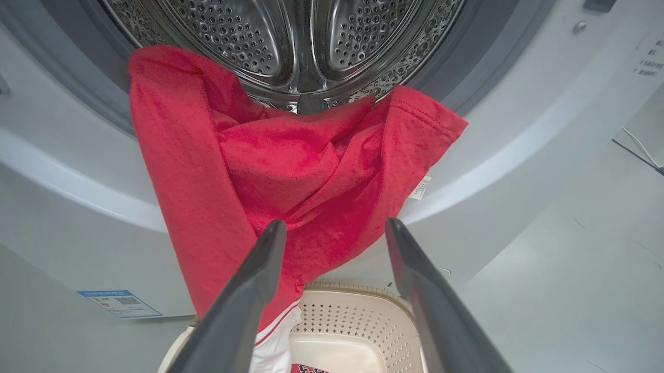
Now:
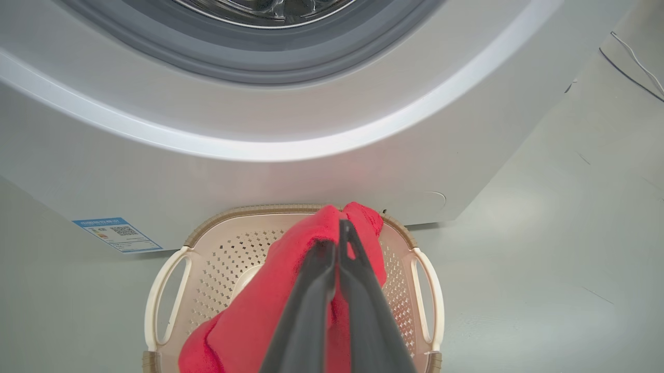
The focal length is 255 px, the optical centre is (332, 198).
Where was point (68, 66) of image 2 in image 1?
[101, 167]
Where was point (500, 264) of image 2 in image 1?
[504, 334]
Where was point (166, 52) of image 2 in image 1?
hidden
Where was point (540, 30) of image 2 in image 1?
[535, 145]
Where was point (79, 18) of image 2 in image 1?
[118, 129]
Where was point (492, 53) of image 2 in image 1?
[492, 161]
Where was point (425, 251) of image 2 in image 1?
hidden
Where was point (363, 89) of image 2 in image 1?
hidden
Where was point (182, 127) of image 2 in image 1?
hidden
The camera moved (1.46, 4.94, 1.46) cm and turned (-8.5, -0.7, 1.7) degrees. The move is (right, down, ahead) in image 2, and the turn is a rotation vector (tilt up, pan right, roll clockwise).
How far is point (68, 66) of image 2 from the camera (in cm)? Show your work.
Match in image 1: (101, 167)
Lens distortion: too large to triangulate
Depth by eye ≈ 17.3 cm
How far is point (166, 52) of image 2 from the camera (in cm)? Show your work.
Match in image 1: hidden, so can't triangulate
Depth by eye ≈ 18.8 cm
